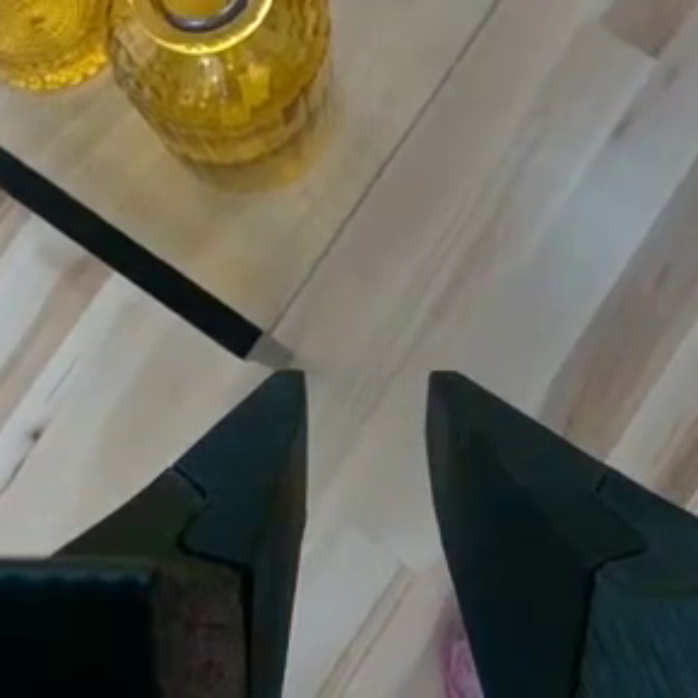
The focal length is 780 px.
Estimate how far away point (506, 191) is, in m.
0.415
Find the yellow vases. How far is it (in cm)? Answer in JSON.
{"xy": [217, 37], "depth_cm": 18.3}
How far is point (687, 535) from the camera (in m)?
0.062
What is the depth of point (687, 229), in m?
0.406
